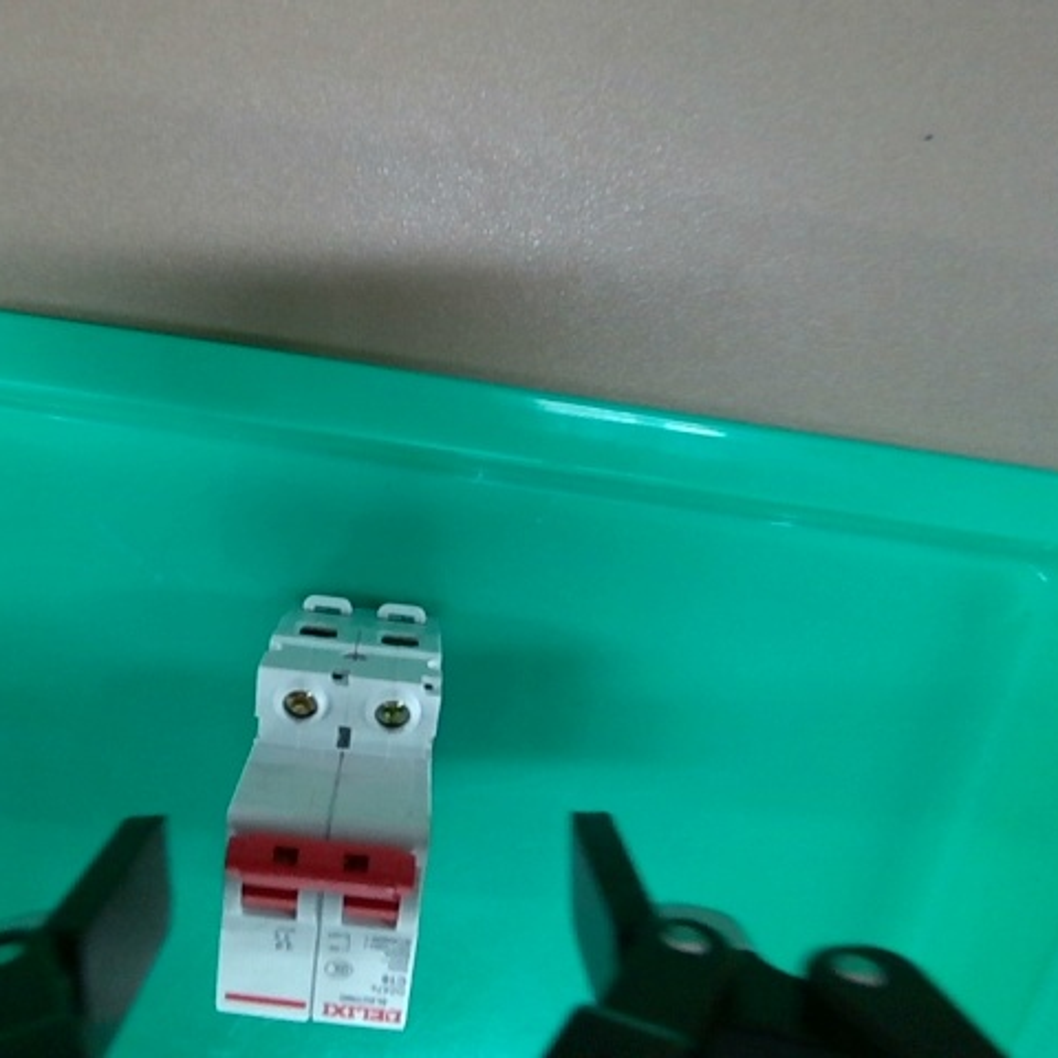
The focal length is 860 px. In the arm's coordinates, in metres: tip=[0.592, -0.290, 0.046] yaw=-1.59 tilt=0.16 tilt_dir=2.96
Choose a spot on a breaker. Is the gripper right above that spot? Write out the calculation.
Breaker: pixel (336, 849)
Going straight down, the gripper lands at: (367, 842)
Error right in the image ≈ -0.004 m
Error up in the image ≈ 0.011 m
Image right, in the arm's axes = (cos(yaw), sin(yaw)) = (cos(-1.59), sin(-1.59)) = (-0.019, -1.000)
Image up, in the arm's axes = (-sin(yaw), cos(yaw)) = (1.000, -0.019)
Move = error right * image right + error up * image up = -0.004 * (-0.019, -1.000) + 0.011 * (1.000, -0.019) = (0.011, 0.004) m
New position = tip + move = (0.592, -0.290) + (0.011, 0.004) = (0.603, -0.286) m
Distance to move = sqrt(0.011^2 + 0.004^2) = 0.012 m
Lined up (within 0.02 m)? 0.012 < 0.02, so yes
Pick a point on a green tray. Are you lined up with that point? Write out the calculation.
Green tray: pixel (772, 474)
Going straight down, the gripper lands at: (367, 842)
Error right in the image ≈ 0.081 m
Error up in the image ≈ 0.066 m
Image right, in the arm's axes = (cos(yaw), sin(yaw)) = (cos(-1.59), sin(-1.59)) = (-0.019, -1.000)
Image up, in the arm's axes = (-sin(yaw), cos(yaw)) = (1.000, -0.019)
Move = error right * image right + error up * image up = 0.081 * (-0.019, -1.000) + 0.066 * (1.000, -0.019) = (0.064, -0.082) m
New position = tip + move = (0.592, -0.290) + (0.064, -0.082) = (0.656, -0.372) m
Distance to move = sqrt(0.064^2 + (-0.082)^2) = 0.104 m
Lined up (within 0.02 m)? 0.104 >= 0.02, so no
